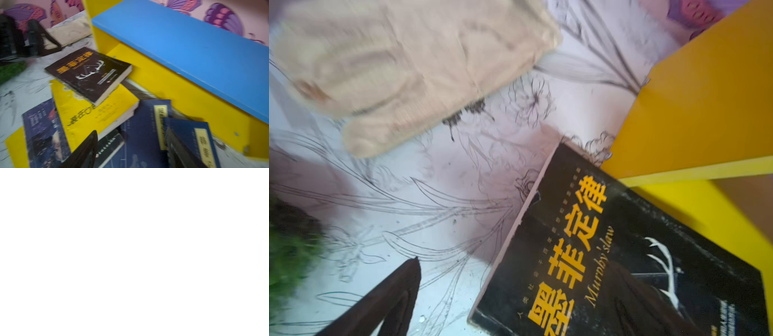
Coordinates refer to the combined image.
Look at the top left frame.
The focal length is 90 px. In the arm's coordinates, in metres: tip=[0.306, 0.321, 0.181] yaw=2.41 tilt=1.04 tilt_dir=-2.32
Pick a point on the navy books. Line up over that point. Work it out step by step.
Navy books: pixel (146, 131)
Where the gripper would land: (128, 141)
Gap right in the image: about 0.041 m
Gap up in the image: about 0.020 m
Image right, in the arm's axes = (cos(yaw), sin(yaw)) = (cos(2.41), sin(2.41)) = (-0.744, 0.668)
Image up, in the arm's axes = (-sin(yaw), cos(yaw)) = (-0.668, -0.744)
Move = gap right * image right + gap up * image up = 0.041 * (-0.744, 0.668) + 0.020 * (-0.668, -0.744) = (-0.044, 0.013) m
Target = tip + move = (0.306, 0.321) + (-0.044, 0.013) = (0.262, 0.334) m
Distance to move = sqrt((-0.044)^2 + 0.013^2) = 0.046 m
Lined up to begin with (within 0.02 m)? 0.046 >= 0.02, so no
